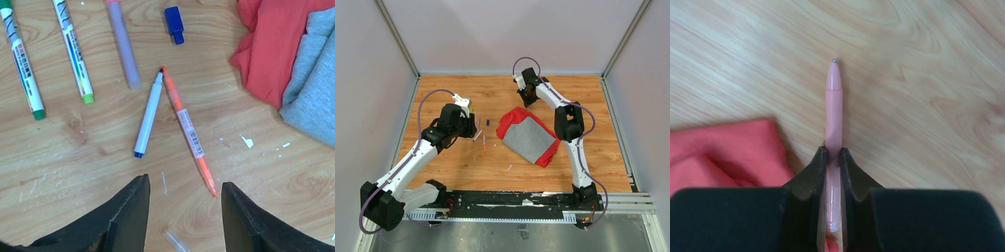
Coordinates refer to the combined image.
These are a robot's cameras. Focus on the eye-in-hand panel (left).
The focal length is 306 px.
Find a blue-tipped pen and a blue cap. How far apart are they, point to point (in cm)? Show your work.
Blue-tipped pen: at (150, 115), depth ≈ 28.6 cm
Blue cap: at (175, 23), depth ≈ 28.5 cm
Gap in the image plane ≈ 8.9 cm
Depth gap = 28.6 - 28.5 = 0.1 cm
Straight-line distance = √(gap in the image plane² + depth gap²) = √(8.9² + 0.1²) = 8.9 cm
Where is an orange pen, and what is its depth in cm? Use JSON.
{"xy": [188, 133], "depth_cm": 29.1}
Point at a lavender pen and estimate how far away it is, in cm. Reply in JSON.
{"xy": [118, 23], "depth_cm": 27.8}
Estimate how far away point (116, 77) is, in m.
0.287
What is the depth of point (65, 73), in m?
0.280
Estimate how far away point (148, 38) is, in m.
0.292
